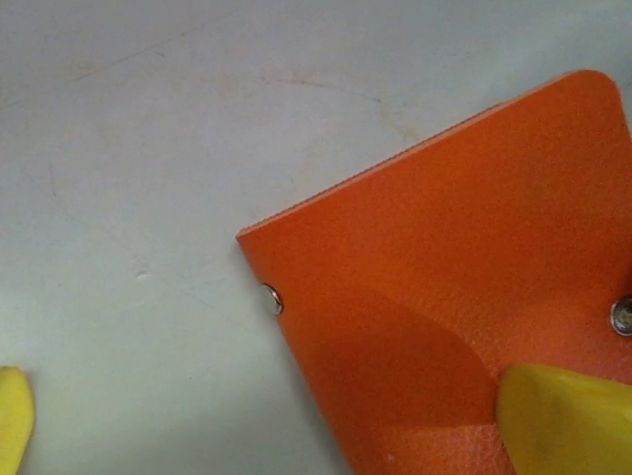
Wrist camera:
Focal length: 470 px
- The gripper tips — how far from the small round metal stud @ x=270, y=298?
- 19 mm
